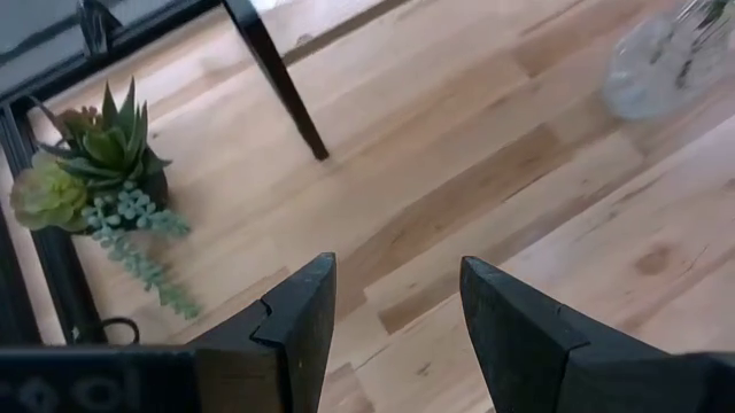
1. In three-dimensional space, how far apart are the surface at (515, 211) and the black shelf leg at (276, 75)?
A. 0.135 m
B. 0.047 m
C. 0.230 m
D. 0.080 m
C
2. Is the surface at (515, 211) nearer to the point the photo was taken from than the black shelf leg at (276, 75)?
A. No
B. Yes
A
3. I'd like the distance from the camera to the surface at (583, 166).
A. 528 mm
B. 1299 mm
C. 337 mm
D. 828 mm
C
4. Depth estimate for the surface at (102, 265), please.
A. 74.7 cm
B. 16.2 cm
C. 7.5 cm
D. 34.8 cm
D
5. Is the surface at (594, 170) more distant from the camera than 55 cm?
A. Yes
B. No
B
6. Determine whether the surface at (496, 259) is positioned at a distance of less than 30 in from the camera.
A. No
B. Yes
B
